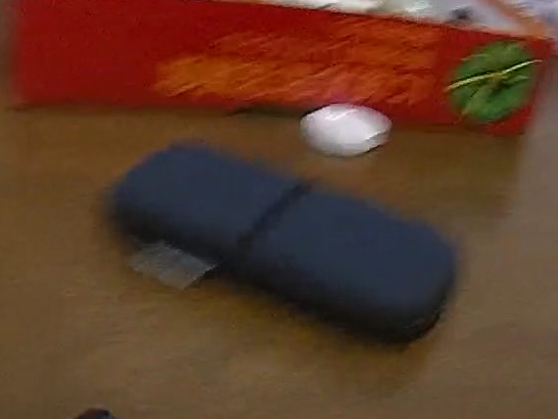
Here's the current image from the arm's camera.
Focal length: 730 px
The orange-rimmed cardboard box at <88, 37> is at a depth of 35.5cm.
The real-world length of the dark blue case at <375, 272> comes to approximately 13.7cm.
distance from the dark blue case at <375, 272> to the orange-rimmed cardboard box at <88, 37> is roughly 21.2cm
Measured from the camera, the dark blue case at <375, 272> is 25.7cm away.
